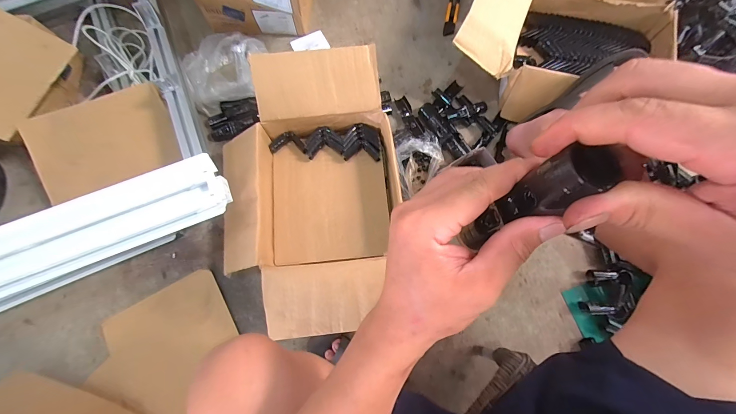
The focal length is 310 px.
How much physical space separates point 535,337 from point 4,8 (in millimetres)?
1582

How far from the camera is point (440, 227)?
19.0 cm

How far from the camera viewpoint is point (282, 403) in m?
0.281

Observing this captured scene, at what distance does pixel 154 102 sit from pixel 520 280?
38.00 inches

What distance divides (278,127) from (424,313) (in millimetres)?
610

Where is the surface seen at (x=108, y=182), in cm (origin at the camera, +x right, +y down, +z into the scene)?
(-59.6, -5.6, 71.0)

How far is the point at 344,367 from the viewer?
9.03 inches

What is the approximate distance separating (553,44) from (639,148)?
834 millimetres

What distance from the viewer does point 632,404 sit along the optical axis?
360mm

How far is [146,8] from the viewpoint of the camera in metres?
0.750

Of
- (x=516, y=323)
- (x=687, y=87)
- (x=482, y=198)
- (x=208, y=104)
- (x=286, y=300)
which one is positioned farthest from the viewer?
(x=208, y=104)

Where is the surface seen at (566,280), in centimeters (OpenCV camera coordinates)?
(44.5, 16.6, 69.6)

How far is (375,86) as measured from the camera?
672 millimetres

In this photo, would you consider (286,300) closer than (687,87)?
No

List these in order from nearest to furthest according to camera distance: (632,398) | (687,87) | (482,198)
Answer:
(687,87)
(482,198)
(632,398)

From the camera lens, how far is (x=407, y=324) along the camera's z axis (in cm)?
20.6

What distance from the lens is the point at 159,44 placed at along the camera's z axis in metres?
0.755

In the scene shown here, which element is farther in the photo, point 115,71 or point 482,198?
point 115,71

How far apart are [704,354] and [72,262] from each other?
0.767 metres

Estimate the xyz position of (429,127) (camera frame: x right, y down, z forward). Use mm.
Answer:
(156, -202, 784)

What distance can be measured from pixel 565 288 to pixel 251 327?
0.704m

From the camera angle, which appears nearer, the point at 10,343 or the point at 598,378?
the point at 598,378

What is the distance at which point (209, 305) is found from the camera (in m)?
0.698
